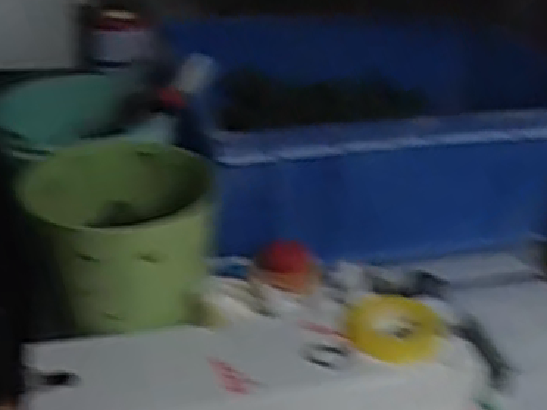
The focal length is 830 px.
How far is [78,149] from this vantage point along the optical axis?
0.56 metres

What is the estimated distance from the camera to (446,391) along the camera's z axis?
0.48 meters

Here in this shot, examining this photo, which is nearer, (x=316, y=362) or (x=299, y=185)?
(x=316, y=362)

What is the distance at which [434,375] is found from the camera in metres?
0.48

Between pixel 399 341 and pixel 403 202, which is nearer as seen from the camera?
pixel 399 341

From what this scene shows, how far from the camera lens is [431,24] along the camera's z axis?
84.4 cm

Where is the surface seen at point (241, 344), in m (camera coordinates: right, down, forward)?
(-0.019, 0.083, 0.497)

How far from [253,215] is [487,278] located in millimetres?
203

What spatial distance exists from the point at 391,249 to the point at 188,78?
0.711 feet

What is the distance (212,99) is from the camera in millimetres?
685

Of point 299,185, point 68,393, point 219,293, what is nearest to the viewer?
point 68,393

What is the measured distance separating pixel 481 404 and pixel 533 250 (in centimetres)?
24.1

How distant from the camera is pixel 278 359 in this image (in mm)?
484

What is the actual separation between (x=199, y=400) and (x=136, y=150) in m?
0.18

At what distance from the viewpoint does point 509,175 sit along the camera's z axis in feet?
2.16

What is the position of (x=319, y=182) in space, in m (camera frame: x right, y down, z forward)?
(0.034, -0.016, 0.611)

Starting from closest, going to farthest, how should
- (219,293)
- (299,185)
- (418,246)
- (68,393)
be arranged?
1. (68,393)
2. (219,293)
3. (299,185)
4. (418,246)

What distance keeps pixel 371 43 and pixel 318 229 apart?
0.793ft

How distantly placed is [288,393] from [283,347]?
1.27 inches

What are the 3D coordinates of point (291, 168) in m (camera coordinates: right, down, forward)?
(0.013, -0.026, 0.591)

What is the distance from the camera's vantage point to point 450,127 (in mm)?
612

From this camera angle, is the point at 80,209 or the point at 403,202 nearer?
the point at 80,209

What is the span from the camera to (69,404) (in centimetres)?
45.6
